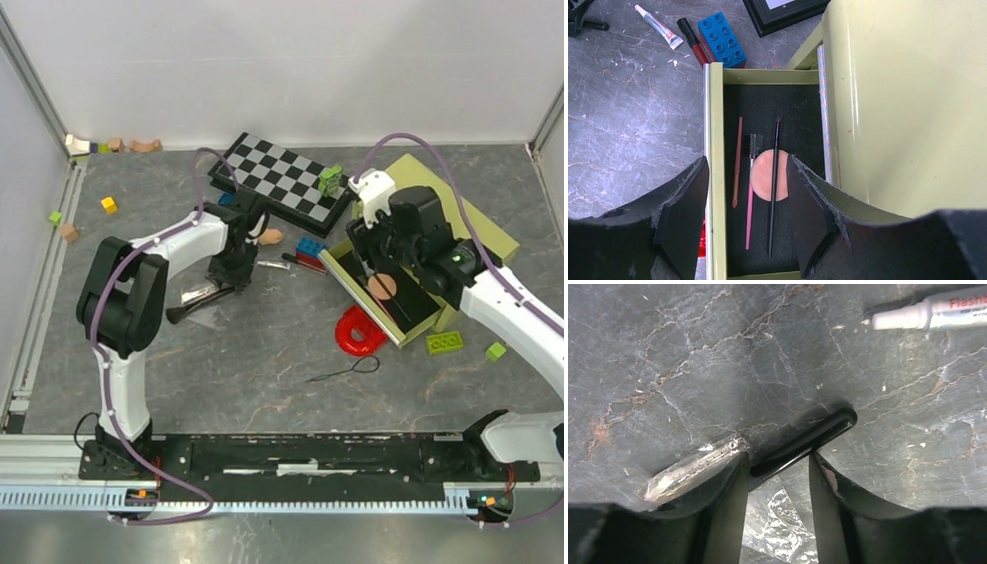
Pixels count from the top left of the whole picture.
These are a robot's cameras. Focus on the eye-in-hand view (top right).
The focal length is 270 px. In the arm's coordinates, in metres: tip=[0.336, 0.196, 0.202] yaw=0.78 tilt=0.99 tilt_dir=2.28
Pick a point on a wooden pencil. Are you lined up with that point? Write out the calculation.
Wooden pencil: at (738, 159)
Spot straight below the gripper: (732, 160)
Error right in the image ≈ 0.006 m
Error up in the image ≈ 0.000 m
Image right, in the arm's axes = (cos(yaw), sin(yaw)) = (cos(0.78), sin(0.78)) = (0.711, 0.703)
Image up, in the arm's axes = (-sin(yaw), cos(yaw)) = (-0.703, 0.711)
Move = error right × image right + error up × image up = 0.006 × (0.711, 0.703) + 0.000 × (-0.703, 0.711) = (0.004, 0.004) m
New position = tip + move = (0.336, 0.196) + (0.004, 0.004) = (0.340, 0.200) m
Length of the move = √(0.004² + 0.004²) = 0.006 m
Lined up (within 0.02 m)? 0.006 < 0.02, so yes
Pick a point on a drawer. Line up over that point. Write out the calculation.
Drawer: at (714, 169)
Spot straight below the gripper: (732, 160)
Error right in the image ≈ -0.020 m
Error up in the image ≈ -0.009 m
Image right, in the arm's axes = (cos(yaw), sin(yaw)) = (cos(0.78), sin(0.78)) = (0.711, 0.703)
Image up, in the arm's axes = (-sin(yaw), cos(yaw)) = (-0.703, 0.711)
Move = error right × image right + error up × image up = -0.020 × (0.711, 0.703) + (-0.009) × (-0.703, 0.711) = (-0.008, -0.020) m
New position = tip + move = (0.336, 0.196) + (-0.008, -0.020) = (0.328, 0.176) m
Length of the move = √((-0.008)² + (-0.020)²) = 0.022 m
Lined up before moving (within 0.02 m)? 0.022 ≥ 0.02, so no
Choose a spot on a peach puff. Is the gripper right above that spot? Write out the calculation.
Peach puff: at (761, 178)
Spot straight below the gripper: (732, 160)
Error right in the image ≈ 0.031 m
Error up in the image ≈ -0.021 m
Image right, in the arm's axes = (cos(yaw), sin(yaw)) = (cos(0.78), sin(0.78)) = (0.711, 0.703)
Image up, in the arm's axes = (-sin(yaw), cos(yaw)) = (-0.703, 0.711)
Move = error right × image right + error up × image up = 0.031 × (0.711, 0.703) + (-0.021) × (-0.703, 0.711) = (0.037, 0.007) m
New position = tip + move = (0.336, 0.196) + (0.037, 0.007) = (0.373, 0.203) m
Length of the move = √(0.037² + 0.007²) = 0.038 m
Lined up (within 0.02 m)? 0.038 ≥ 0.02, so no
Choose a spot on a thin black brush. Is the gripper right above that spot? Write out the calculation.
Thin black brush: at (773, 193)
Spot straight below the gripper: (732, 160)
Error right in the image ≈ 0.045 m
Error up in the image ≈ -0.038 m
Image right, in the arm's axes = (cos(yaw), sin(yaw)) = (cos(0.78), sin(0.78)) = (0.711, 0.703)
Image up, in the arm's axes = (-sin(yaw), cos(yaw)) = (-0.703, 0.711)
Move = error right × image right + error up × image up = 0.045 × (0.711, 0.703) + (-0.038) × (-0.703, 0.711) = (0.059, 0.005) m
New position = tip + move = (0.336, 0.196) + (0.059, 0.005) = (0.395, 0.201) m
Length of the move = √(0.059² + 0.005²) = 0.059 m
Lined up (within 0.02 m)? 0.059 ≥ 0.02, so no
